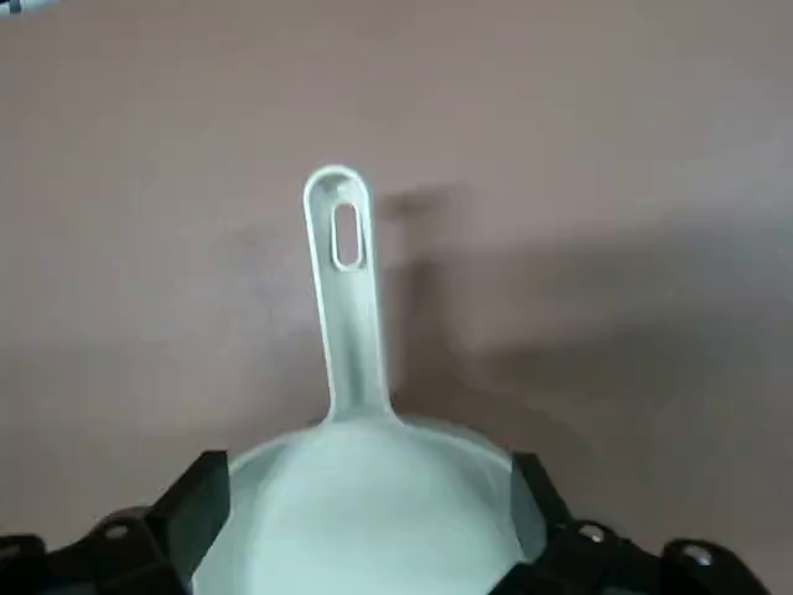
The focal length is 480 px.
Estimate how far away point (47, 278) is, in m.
0.33
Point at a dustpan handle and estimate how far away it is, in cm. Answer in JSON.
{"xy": [348, 303], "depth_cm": 24.5}
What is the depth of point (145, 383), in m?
0.32
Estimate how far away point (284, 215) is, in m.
0.31
